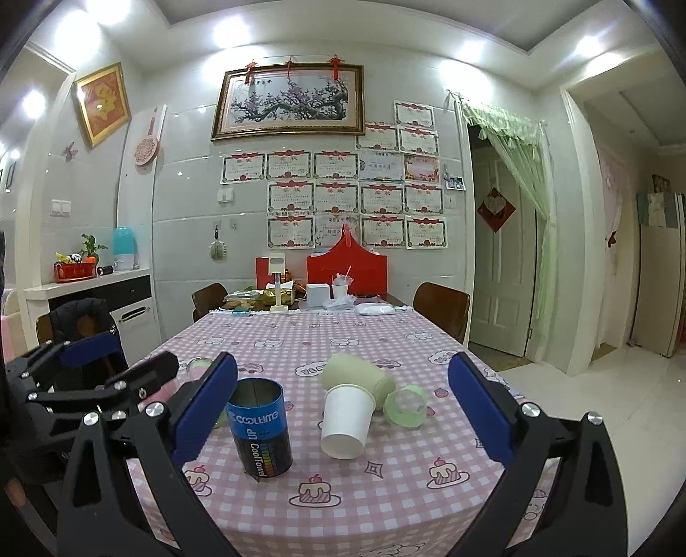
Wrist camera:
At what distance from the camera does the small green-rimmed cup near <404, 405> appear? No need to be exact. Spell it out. Thirty-five centimetres
